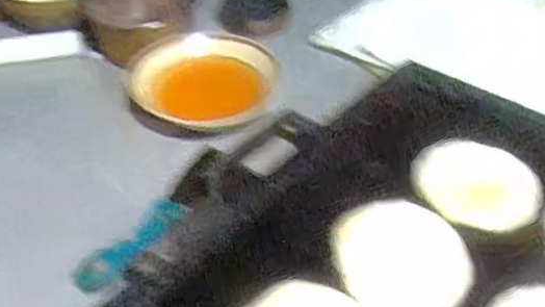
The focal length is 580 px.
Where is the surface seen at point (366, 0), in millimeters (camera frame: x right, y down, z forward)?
(134, -218, 830)

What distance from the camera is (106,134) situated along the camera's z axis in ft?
2.01

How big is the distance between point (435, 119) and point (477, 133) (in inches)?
1.89

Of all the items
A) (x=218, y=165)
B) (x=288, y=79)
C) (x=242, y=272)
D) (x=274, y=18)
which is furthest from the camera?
(x=274, y=18)

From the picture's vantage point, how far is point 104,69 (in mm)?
673

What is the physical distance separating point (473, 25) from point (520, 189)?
369mm

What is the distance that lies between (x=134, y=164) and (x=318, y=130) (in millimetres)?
189

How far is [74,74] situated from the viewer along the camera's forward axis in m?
0.67

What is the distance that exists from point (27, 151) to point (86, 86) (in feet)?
0.33

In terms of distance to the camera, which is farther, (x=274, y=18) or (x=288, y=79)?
(x=274, y=18)

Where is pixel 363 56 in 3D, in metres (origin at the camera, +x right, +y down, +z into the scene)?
(0.112, -0.120, 0.721)

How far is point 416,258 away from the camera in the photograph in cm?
49.7

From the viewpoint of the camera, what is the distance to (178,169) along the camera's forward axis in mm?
572

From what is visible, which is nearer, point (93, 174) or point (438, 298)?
point (438, 298)

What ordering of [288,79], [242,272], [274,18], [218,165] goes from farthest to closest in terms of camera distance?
[274,18]
[288,79]
[218,165]
[242,272]

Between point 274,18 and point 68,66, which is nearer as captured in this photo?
point 68,66

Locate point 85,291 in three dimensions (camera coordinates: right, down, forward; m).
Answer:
(-0.150, 0.111, 0.461)

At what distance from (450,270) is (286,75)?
0.29m

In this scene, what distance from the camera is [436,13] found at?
84.2cm

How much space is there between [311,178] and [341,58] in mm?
225

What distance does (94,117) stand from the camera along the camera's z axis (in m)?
0.63

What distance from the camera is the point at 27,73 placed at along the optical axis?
26.54 inches

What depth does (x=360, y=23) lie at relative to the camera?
2.732ft
